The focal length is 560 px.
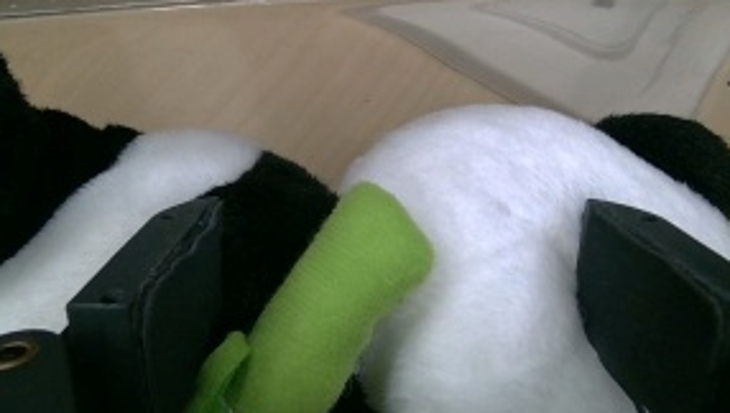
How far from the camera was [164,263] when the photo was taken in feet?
0.247

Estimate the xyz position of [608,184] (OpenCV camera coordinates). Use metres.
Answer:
(0.047, -0.004, 0.108)

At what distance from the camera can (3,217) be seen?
0.339 feet

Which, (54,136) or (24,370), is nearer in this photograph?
(24,370)

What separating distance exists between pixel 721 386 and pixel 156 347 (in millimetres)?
70

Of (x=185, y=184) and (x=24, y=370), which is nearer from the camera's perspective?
(x=24, y=370)

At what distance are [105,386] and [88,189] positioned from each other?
0.049 meters

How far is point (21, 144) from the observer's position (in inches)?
4.06

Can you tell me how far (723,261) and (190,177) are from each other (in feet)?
0.304

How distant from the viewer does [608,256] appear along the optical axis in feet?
0.291

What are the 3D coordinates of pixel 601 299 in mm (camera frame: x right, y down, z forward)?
(38, 15, 90)

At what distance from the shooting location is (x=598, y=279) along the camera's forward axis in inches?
3.60

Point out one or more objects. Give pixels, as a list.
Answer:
- green bamboo stick (325, 327)

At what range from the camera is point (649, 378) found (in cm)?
7.9

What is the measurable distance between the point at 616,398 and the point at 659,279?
22 mm

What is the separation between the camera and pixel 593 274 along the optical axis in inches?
3.64

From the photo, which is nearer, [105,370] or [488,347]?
[105,370]

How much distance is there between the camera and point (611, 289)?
0.289ft
